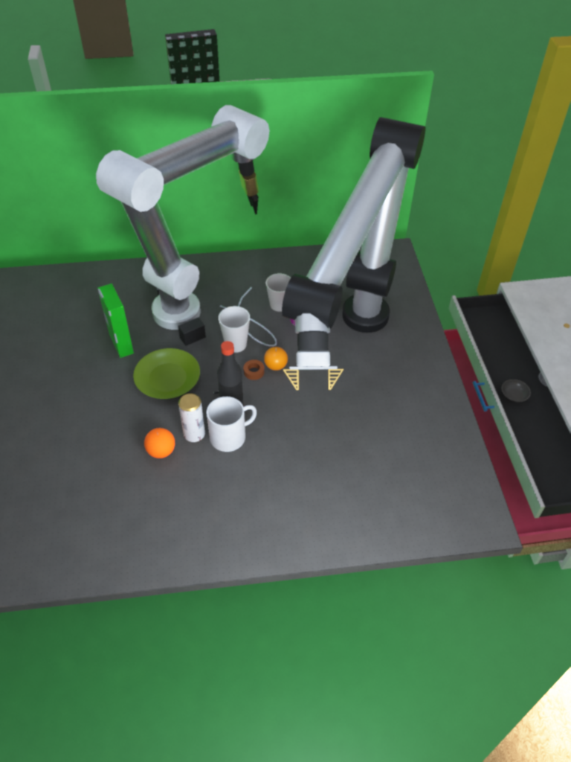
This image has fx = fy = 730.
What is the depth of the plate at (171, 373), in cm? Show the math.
Physical size ≈ 17.2 cm
Endpoints: (134, 373), (199, 373)
Apparent size = 199 - 134 = 65 px
Depth = focal length × physical size / apparent size = 730 × 17.2 / 65 = 193.2 cm
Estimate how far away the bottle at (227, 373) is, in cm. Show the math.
Physical size ≈ 5.7 cm
Endpoints: (217, 374), (241, 373)
Apparent size = √((241 - 217)² + (374 - 373)²) = 24 px
Depth = focal length × physical size / apparent size = 730 × 5.7 / 24 = 173.4 cm
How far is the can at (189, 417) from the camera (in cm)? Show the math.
Physical size ≈ 5.1 cm
Endpoints: (181, 419), (202, 416)
Apparent size = √((202 - 181)² + (419 - 416)²) = 21 px
Depth = focal length × physical size / apparent size = 730 × 5.1 / 21 = 177.3 cm
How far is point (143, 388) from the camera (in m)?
1.892
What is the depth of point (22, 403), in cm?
187.5
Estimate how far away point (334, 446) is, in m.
1.802
